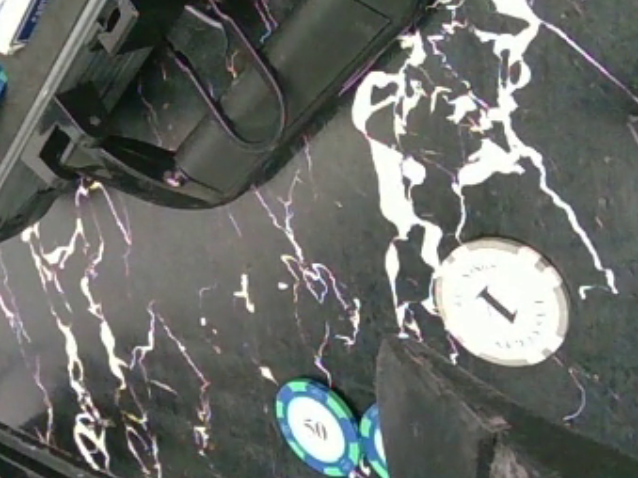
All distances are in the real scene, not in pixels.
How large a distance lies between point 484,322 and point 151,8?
13.3cm

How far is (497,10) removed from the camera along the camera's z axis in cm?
21.7

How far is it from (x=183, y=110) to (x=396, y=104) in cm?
8.7

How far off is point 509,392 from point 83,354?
0.222 meters

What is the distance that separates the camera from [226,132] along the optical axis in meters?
0.248

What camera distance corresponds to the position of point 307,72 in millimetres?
233

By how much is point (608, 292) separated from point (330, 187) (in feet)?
0.292

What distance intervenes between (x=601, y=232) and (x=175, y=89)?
0.495ft

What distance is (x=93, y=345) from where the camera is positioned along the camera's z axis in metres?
0.386

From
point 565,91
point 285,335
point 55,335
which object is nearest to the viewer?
point 565,91

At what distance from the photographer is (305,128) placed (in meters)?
0.261

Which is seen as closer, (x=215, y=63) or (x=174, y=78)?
(x=215, y=63)

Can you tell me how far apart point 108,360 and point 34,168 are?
0.449 ft

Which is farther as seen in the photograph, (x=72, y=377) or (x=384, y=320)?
(x=72, y=377)

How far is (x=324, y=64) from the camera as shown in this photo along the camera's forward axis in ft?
0.756

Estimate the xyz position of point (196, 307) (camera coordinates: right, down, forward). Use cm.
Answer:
(-5.1, 2.8, 33.1)

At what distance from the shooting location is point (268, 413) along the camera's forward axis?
0.330 m

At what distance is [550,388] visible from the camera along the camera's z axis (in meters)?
0.250

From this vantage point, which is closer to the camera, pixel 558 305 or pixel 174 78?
pixel 558 305

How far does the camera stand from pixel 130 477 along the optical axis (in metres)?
0.413

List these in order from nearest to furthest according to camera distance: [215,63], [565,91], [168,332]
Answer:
[565,91] < [215,63] < [168,332]

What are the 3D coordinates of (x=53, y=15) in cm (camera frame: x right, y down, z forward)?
(-8.0, -6.7, 23.7)

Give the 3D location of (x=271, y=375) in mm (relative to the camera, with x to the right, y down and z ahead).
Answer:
(-19, 54, 320)
